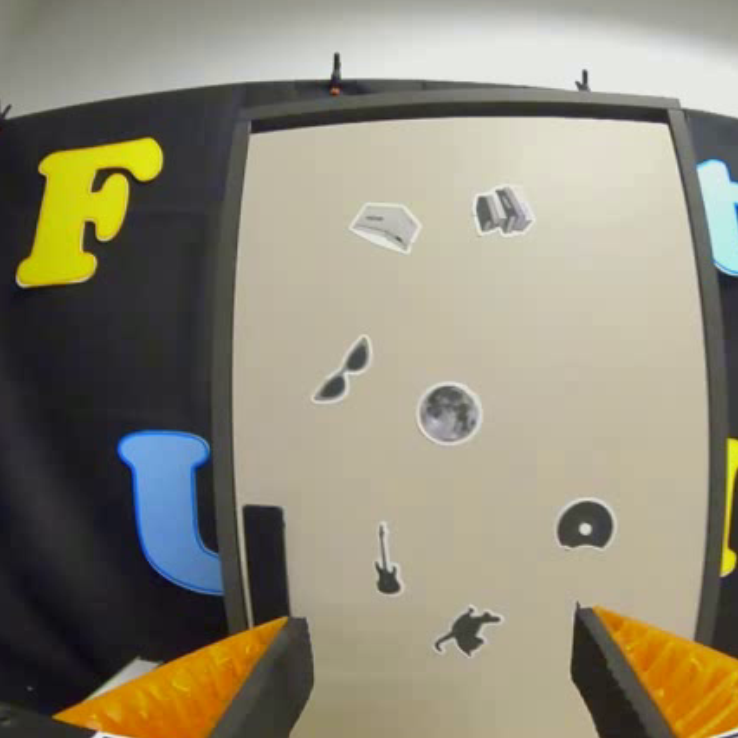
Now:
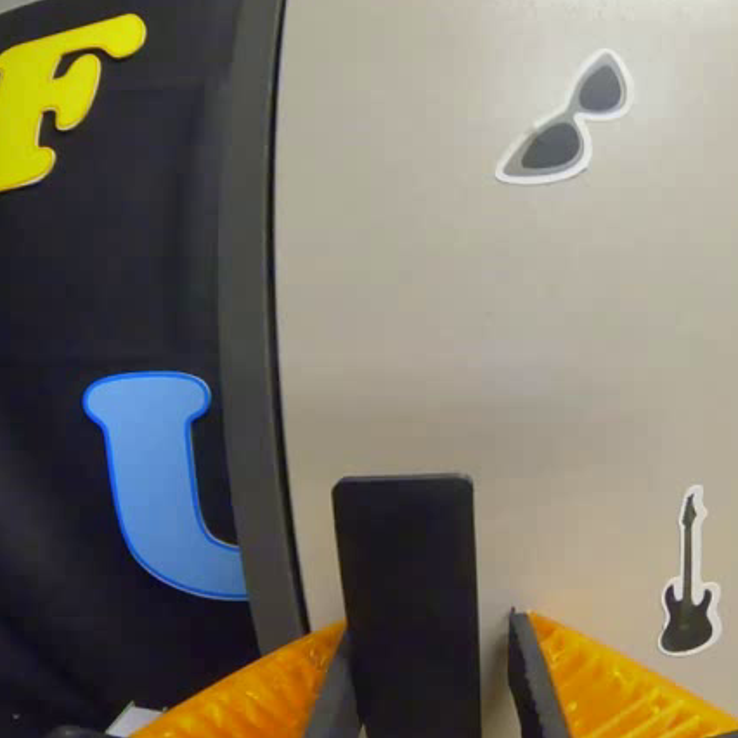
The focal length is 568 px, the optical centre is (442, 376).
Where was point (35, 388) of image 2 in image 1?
[81, 435]
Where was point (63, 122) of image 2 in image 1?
[101, 233]
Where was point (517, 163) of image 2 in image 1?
[317, 395]
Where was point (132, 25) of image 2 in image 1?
[152, 150]
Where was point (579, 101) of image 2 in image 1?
[346, 365]
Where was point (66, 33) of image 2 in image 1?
[99, 148]
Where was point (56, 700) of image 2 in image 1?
[63, 671]
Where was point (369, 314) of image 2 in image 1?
[261, 452]
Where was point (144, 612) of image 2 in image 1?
[154, 603]
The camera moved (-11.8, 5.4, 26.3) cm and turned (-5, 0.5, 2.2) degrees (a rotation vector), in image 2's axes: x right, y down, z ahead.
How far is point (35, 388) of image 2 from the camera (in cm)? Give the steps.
Match in image 1: (81, 435)
Lens distortion: too large to triangulate
Depth by eye ≈ 60.3 cm
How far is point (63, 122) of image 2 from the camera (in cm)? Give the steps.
Match in image 1: (101, 233)
Lens distortion: too large to triangulate
Depth by eye ≈ 59.8 cm
